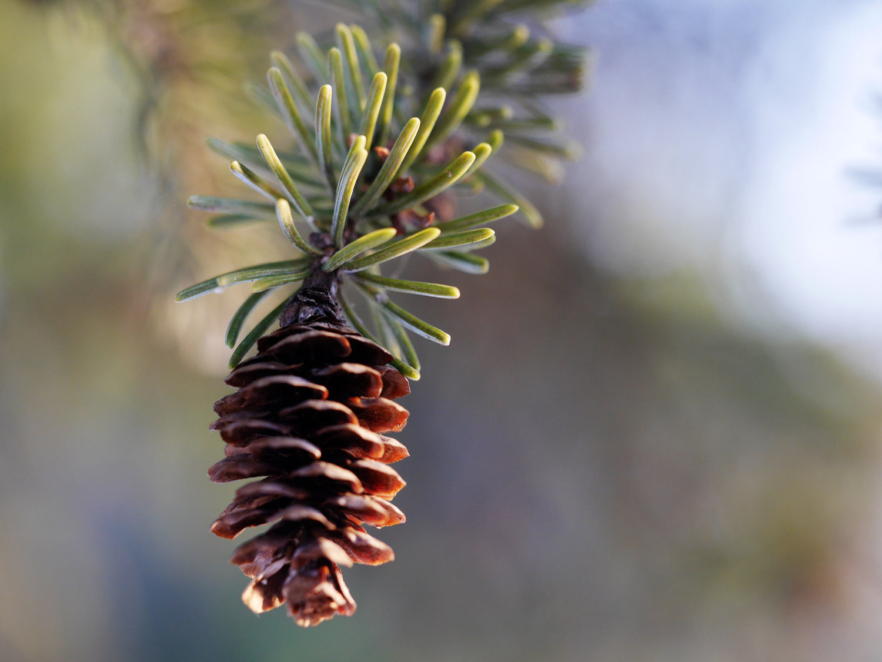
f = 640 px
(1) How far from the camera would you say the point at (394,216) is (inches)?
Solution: ~3.4 inches
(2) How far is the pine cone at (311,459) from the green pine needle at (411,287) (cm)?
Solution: ~2.2 centimeters
